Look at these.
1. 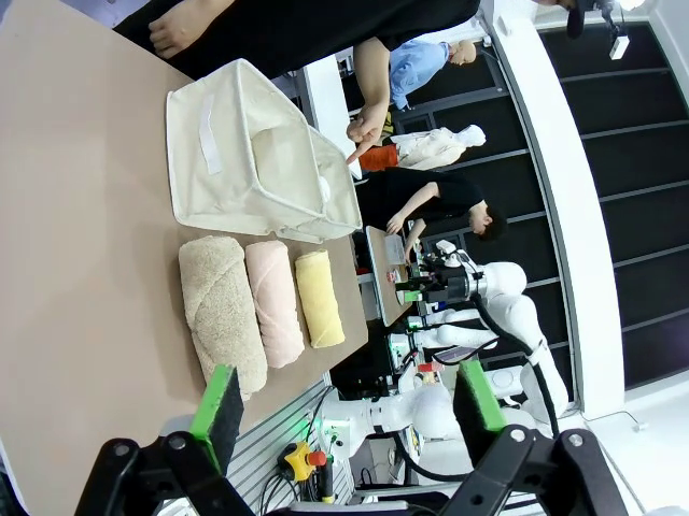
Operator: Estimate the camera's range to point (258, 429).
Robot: 83.5 centimetres.
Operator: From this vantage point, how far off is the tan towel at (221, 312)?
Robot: 46.5 centimetres.
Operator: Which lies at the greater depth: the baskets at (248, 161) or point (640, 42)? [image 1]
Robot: Point (640, 42).
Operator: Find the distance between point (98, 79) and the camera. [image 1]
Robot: 38.5 centimetres.
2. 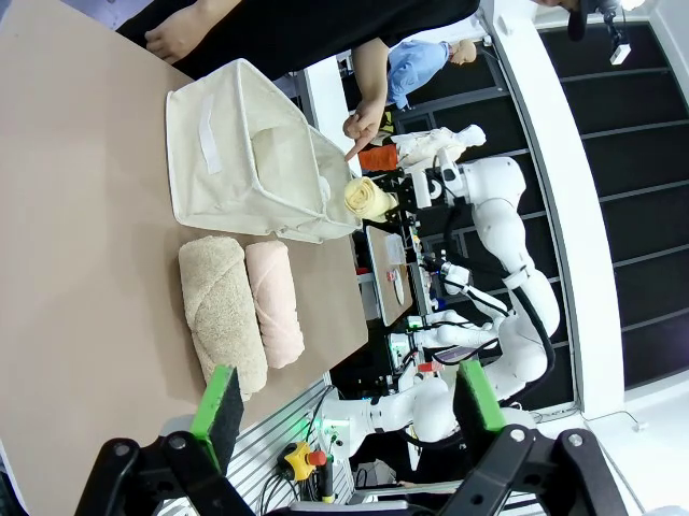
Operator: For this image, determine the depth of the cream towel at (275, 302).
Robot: 64.0 centimetres.
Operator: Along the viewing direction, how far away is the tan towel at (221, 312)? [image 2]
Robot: 46.5 centimetres.
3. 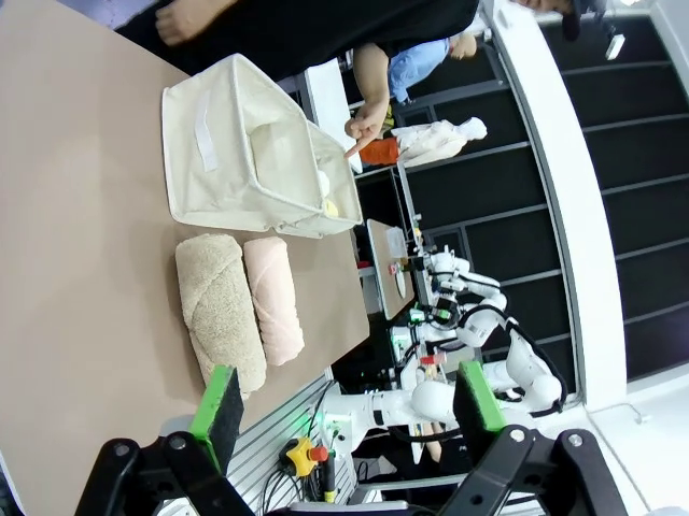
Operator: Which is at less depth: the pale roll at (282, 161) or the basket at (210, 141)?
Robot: The basket.
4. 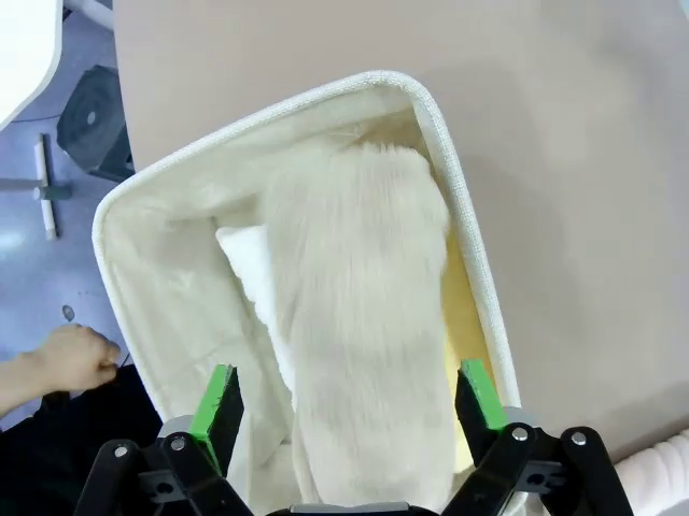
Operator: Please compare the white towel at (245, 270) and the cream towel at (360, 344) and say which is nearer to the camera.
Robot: The cream towel.
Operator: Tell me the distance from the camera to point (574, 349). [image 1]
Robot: 366.3 centimetres.
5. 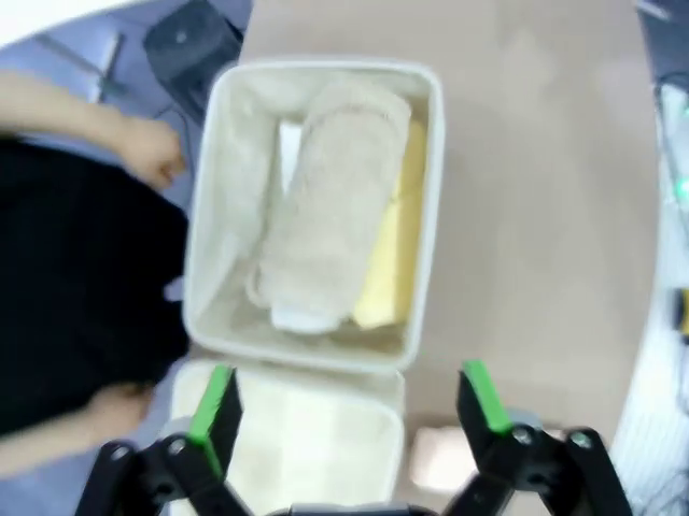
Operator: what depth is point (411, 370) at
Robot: 44.4 centimetres.
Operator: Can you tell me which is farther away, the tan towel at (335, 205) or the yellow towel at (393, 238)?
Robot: The yellow towel.
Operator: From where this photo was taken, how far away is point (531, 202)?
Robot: 43.0 centimetres.
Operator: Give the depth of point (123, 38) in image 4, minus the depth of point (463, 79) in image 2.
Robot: -366.6 centimetres.
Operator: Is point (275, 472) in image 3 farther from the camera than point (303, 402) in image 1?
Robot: No.
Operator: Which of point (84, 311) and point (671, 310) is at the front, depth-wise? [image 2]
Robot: Point (84, 311).
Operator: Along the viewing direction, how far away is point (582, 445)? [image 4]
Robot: 8.4 centimetres.
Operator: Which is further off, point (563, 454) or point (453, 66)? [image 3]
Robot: Point (453, 66).
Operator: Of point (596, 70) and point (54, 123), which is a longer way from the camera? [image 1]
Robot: Point (596, 70).
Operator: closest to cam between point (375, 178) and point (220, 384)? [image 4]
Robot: Point (220, 384).
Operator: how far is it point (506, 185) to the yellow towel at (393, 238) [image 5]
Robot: 17.3 centimetres.
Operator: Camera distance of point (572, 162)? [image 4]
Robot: 27.6 centimetres.
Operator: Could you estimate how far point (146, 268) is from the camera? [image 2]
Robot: 43.9 centimetres.
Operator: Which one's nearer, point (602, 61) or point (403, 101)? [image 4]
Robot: Point (403, 101).
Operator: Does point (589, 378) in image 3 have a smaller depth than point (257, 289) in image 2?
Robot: No.
